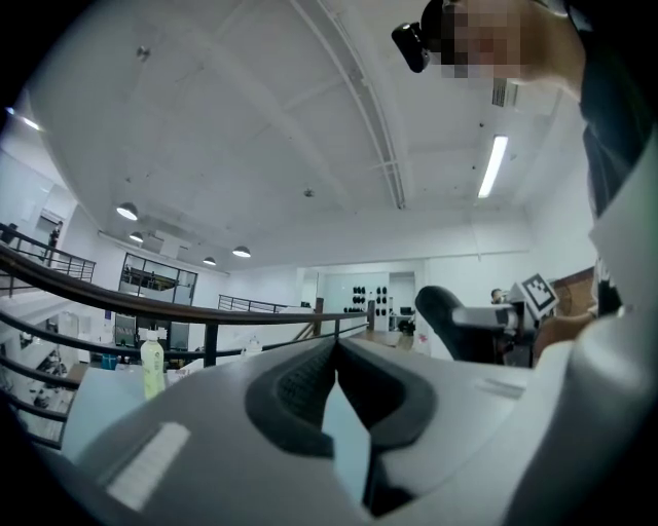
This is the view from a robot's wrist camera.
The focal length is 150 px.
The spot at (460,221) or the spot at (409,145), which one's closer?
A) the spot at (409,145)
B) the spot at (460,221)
A
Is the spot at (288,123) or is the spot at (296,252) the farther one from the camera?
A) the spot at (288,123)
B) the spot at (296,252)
B
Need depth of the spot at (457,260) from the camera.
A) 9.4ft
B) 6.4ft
A
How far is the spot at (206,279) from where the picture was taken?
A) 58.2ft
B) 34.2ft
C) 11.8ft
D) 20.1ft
D
